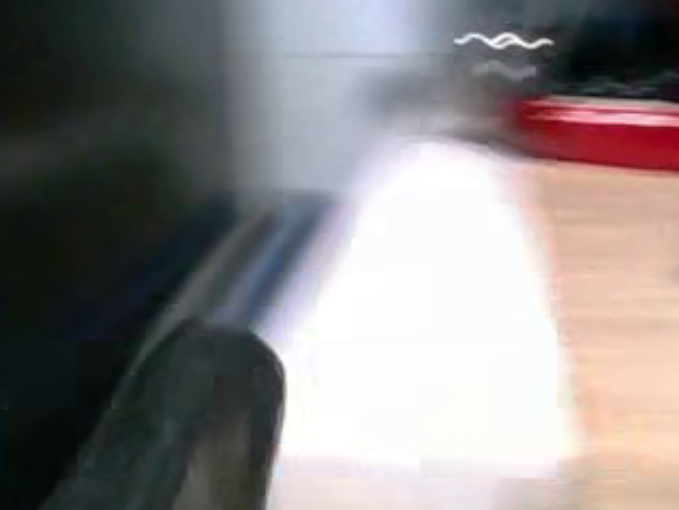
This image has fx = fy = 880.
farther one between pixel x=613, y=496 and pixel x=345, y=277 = pixel x=345, y=277
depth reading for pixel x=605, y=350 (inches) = 11.2
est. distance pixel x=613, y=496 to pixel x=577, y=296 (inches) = 4.8
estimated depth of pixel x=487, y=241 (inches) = 16.1
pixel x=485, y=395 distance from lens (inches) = 10.1
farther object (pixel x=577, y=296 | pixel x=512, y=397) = pixel x=577, y=296
